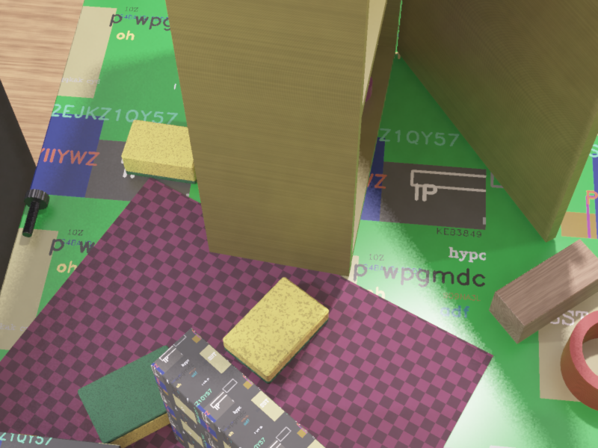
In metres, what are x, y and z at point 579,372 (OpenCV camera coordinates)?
(0.294, 0.156, 1.058)

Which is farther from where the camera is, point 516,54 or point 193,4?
point 516,54

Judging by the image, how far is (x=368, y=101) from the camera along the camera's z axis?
1.28 meters

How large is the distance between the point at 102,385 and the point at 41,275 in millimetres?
185

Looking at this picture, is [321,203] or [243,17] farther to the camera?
[321,203]

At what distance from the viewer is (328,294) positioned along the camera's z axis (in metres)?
1.16

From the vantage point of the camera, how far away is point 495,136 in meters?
1.19

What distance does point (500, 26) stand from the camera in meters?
1.07

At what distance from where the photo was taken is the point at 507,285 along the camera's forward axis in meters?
1.11

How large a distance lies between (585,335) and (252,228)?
38.3cm

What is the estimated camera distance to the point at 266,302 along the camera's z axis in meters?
1.13

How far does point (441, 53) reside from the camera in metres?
1.23

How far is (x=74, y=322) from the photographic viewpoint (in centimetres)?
114.6

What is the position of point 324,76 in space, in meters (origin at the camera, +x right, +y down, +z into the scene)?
(0.022, -0.128, 0.875)

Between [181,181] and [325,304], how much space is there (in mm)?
243

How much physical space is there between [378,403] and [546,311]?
207mm

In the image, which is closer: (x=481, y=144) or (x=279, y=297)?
(x=279, y=297)

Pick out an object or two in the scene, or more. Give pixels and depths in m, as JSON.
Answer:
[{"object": "sponge", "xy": [126, 402], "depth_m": 1.056}]
